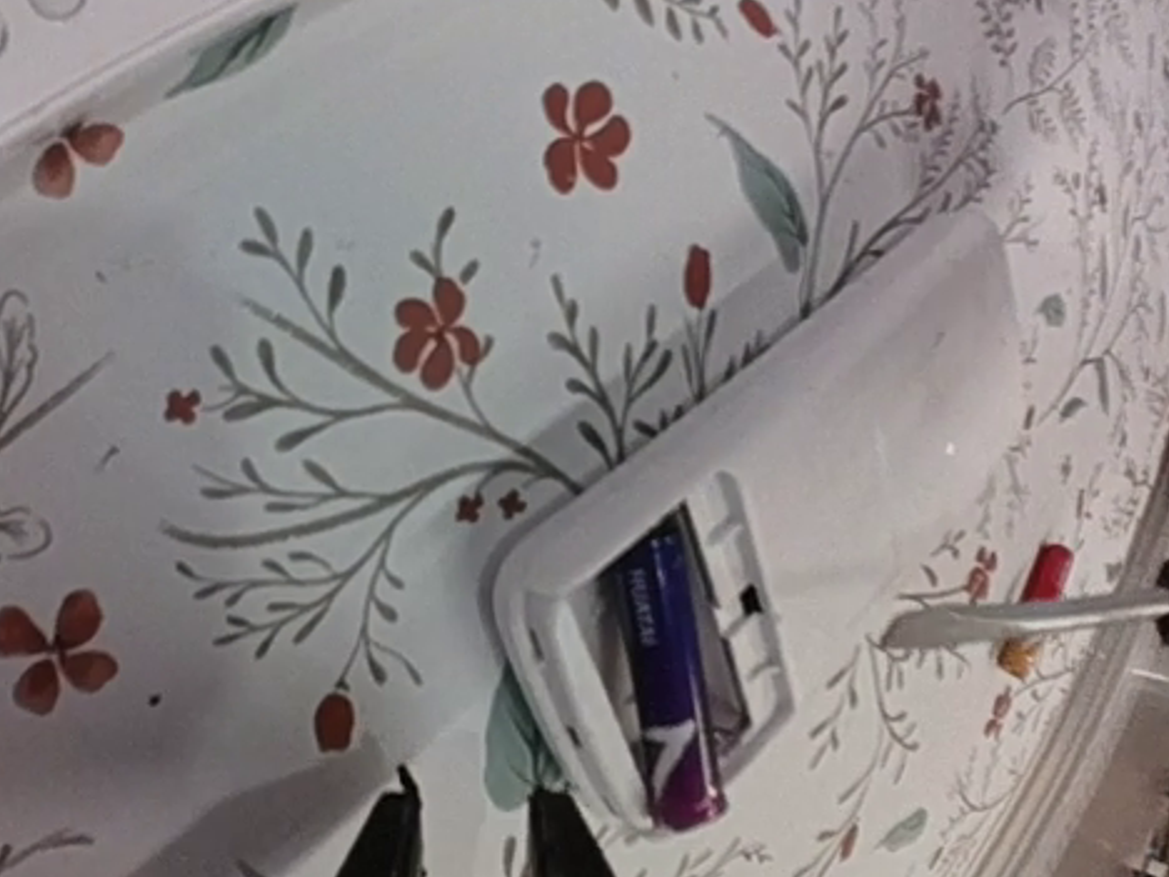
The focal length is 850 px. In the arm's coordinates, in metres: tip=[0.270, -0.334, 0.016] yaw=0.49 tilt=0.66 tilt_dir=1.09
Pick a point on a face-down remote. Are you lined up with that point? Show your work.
Face-down remote: pixel (818, 440)
Where the gripper would land if lowered straight down: (414, 770)
Error right in the image ≈ 0.058 m
Error up in the image ≈ 0.041 m
Image right, in the arm's axes = (cos(yaw), sin(yaw)) = (cos(0.49), sin(0.49)) = (0.882, 0.471)
Image up, in the arm's axes = (-sin(yaw), cos(yaw)) = (-0.471, 0.882)
Move = error right × image right + error up × image up = 0.058 × (0.882, 0.471) + 0.041 × (-0.471, 0.882) = (0.032, 0.063) m
Target = tip + move = (0.270, -0.334) + (0.032, 0.063) = (0.302, -0.271) m
Distance to move = √(0.032² + 0.063²) = 0.071 m
Lined up (within 0.02 m)? 0.071 ≥ 0.02, so no
